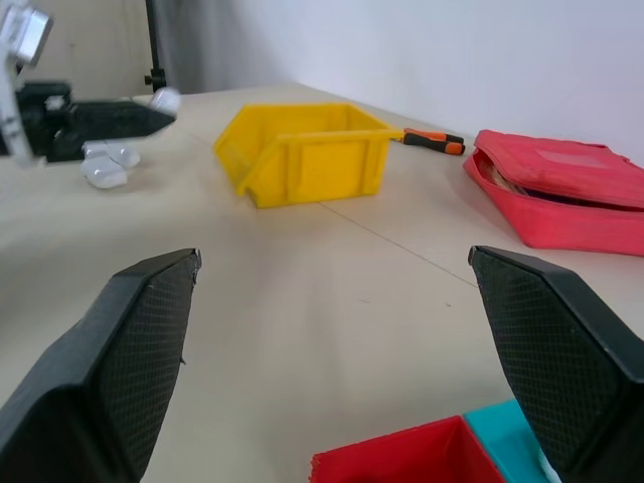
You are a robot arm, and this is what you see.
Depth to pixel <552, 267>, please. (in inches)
The camera is 3.0 inches from pixel <552, 267>.
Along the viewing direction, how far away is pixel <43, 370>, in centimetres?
5.6 centimetres from the camera.
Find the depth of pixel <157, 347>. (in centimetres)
Close to 7.3 centimetres.
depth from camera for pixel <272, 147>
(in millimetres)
It's about 379 millimetres away.
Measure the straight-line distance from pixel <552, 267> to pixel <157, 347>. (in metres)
Around 0.077 metres, point to point.
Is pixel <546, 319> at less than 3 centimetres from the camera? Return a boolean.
False
